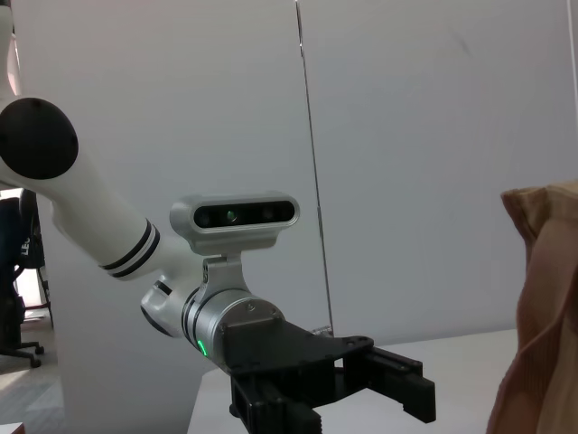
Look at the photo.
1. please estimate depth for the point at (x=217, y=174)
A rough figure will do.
32in
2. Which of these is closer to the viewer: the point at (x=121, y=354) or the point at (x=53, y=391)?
The point at (x=121, y=354)
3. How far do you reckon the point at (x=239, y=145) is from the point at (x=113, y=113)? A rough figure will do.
7in
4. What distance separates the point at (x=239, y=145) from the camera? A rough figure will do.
32in
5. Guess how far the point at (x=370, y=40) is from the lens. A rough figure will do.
32in
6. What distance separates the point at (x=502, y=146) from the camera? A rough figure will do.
33in
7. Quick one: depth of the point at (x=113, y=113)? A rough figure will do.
31in
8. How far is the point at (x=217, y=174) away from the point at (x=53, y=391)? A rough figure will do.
106in
